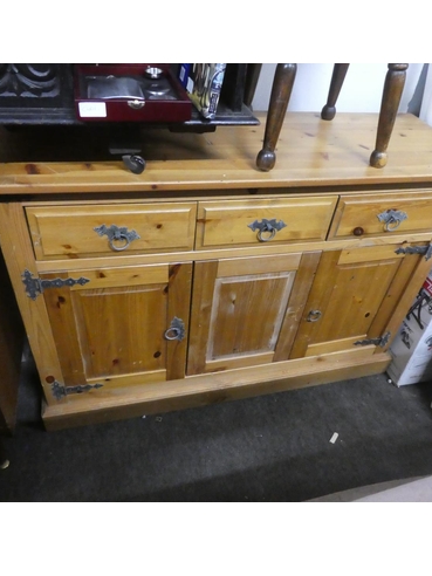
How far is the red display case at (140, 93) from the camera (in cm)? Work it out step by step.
Endpoints: (74, 100), (191, 100)
Real size ≈ 22.6 cm
Apparent size = 191 − 74 = 117 px
Focal length ≈ 430 px
Distance from the camera = focal length × real size ÷ apparent size = 430 × 22.6 ÷ 117 = 83.1 cm
